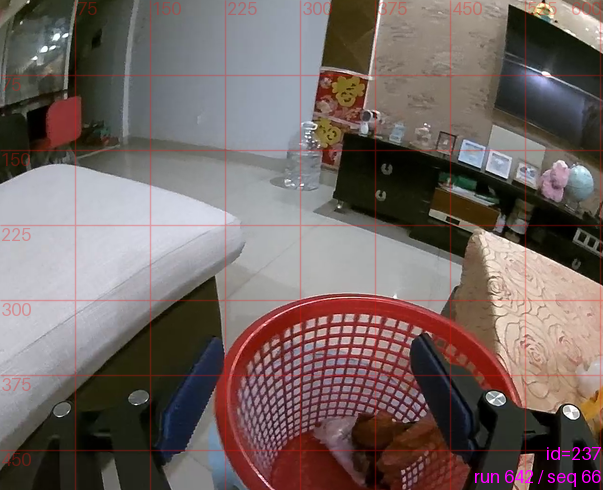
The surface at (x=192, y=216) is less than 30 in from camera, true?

Yes.

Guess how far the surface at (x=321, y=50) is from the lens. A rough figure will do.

65 in.

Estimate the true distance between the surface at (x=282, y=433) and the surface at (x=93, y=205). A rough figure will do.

17 in.

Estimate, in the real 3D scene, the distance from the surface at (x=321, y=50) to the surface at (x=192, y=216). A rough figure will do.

70 in.

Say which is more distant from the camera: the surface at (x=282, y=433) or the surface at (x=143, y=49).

The surface at (x=143, y=49).

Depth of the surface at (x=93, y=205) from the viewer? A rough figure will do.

16 in.

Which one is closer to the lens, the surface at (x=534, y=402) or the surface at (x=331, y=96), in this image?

The surface at (x=534, y=402).

